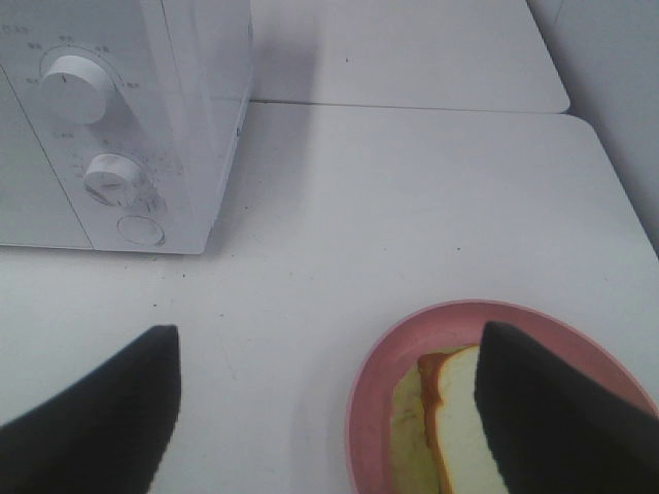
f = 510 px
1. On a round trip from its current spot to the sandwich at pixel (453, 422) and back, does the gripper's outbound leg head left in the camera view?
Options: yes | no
no
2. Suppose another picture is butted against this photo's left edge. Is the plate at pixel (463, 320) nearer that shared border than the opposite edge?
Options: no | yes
no
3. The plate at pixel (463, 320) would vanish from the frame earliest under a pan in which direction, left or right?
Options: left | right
left
